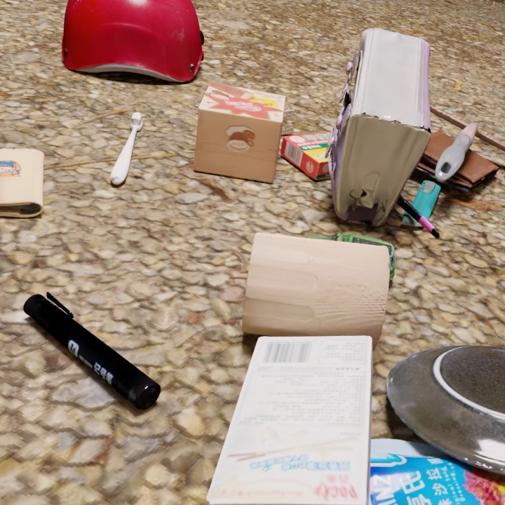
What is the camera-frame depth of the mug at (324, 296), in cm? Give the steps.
Edge pixels: (246, 282), (387, 299)
Actual span across the line of sight ≈ 11.5 cm
Apparent span = sqrt((387 - 246)^2 + (299 - 282)^2) = 142 px
Focal length ≈ 640 px
Distance from the camera = focal length * actual span / apparent span = 640 * 11.5 / 142 = 51.8 cm
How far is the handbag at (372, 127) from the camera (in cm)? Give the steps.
Edge pixels: (405, 34), (358, 222)
Actual span across the line of sight ≈ 21.5 cm
Apparent span = sqrt((405 - 358)^2 + (222 - 34)^2) = 194 px
Distance from the camera = focal length * actual span / apparent span = 640 * 21.5 / 194 = 70.9 cm
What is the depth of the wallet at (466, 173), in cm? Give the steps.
Edge pixels: (430, 136), (494, 175)
Actual span across the line of sight ≈ 9.9 cm
Apparent span = sqrt((494 - 430)^2 + (175 - 136)^2) = 75 px
Distance from the camera = focal length * actual span / apparent span = 640 * 9.9 / 75 = 84.5 cm
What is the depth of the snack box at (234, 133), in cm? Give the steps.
Edge pixels: (245, 88), (231, 177)
Actual span across the line of sight ≈ 10.5 cm
Apparent span = sqrt((245 - 231)^2 + (177 - 88)^2) = 90 px
Distance from the camera = focal length * actual span / apparent span = 640 * 10.5 / 90 = 74.7 cm
